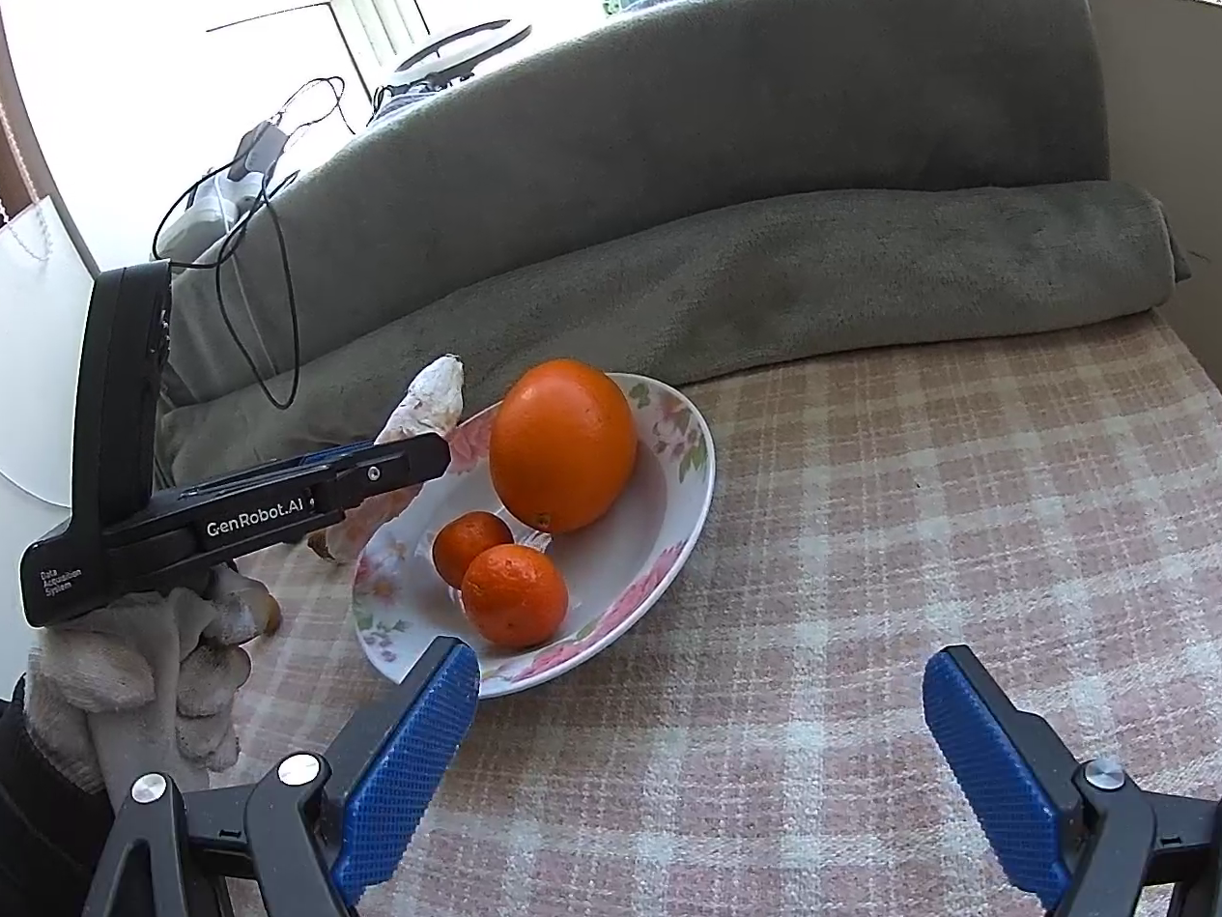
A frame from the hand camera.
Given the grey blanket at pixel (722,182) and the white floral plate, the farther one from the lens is the grey blanket.
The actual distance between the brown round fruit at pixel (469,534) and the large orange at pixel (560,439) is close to 58 millimeters.
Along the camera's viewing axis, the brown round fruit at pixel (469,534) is 238 millimeters out.
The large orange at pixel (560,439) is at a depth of 228 millimeters.
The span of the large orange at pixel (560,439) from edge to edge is 61 millimeters.
